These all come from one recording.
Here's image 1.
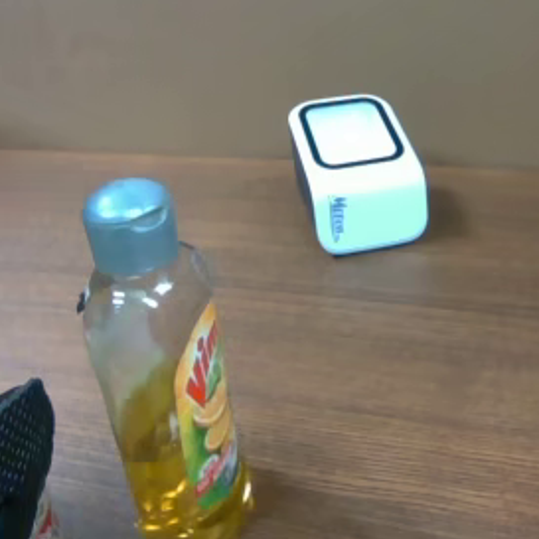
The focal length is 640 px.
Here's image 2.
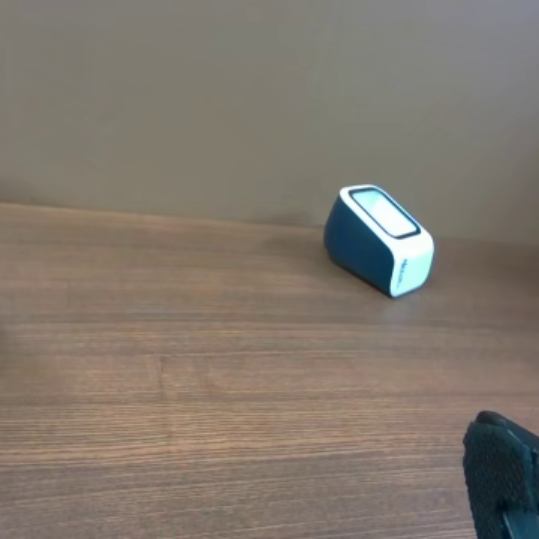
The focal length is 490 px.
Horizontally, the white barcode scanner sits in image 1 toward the right.
